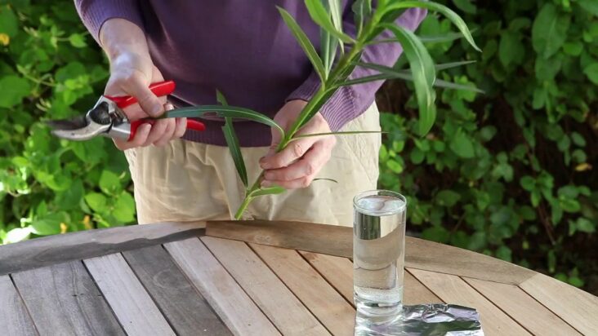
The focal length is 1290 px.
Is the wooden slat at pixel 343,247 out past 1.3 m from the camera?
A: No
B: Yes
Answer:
B
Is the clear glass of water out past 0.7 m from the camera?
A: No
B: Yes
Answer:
B
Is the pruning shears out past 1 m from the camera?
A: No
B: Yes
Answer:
B
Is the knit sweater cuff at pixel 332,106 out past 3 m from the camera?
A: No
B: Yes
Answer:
A
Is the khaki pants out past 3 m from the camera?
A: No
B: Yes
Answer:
A
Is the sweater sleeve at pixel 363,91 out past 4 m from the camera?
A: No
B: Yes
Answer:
A
